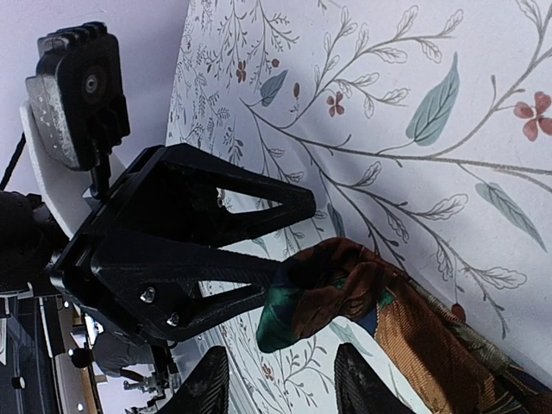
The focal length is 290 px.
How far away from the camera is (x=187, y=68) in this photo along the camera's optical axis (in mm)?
336

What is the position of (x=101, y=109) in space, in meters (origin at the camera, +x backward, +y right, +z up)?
(-0.096, -0.068, 0.037)

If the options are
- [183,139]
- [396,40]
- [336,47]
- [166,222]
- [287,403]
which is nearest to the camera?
[396,40]

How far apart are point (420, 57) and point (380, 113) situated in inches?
1.10

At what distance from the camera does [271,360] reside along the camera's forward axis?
207 mm

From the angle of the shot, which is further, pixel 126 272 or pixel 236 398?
pixel 236 398

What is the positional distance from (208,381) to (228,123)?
20.2 centimetres

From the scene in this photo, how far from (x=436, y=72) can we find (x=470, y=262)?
2.56 inches

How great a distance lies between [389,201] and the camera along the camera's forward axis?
0.109m

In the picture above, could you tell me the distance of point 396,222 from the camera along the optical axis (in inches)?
4.21

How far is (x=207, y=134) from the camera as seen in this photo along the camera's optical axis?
0.921 feet

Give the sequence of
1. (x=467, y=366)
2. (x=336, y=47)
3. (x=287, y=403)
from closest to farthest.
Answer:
(x=467, y=366)
(x=336, y=47)
(x=287, y=403)

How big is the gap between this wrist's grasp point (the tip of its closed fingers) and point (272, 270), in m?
0.031

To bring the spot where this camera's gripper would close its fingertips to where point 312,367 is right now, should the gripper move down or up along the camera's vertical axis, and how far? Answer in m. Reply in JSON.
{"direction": "down", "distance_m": 0.048}

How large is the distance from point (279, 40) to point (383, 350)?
17.7 cm

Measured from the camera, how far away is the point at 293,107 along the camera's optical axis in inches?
6.16

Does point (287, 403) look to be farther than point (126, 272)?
Yes

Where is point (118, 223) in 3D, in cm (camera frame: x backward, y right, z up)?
(-11.5, -6.9, -0.8)

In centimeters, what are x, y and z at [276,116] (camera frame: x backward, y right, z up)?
(-17.2, -0.1, 5.3)

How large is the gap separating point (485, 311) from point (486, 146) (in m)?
0.053

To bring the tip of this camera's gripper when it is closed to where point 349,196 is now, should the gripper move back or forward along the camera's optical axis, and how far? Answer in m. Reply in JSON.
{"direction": "forward", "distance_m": 0.034}

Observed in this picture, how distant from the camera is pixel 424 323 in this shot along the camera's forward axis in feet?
0.296

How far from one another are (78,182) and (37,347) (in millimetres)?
5289

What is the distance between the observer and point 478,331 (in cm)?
7.7

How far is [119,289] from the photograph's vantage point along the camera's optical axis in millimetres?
103

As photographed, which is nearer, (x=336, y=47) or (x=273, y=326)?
(x=273, y=326)

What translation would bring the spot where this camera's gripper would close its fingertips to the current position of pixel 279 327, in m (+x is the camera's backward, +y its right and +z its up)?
(-0.001, -0.001, 0.011)
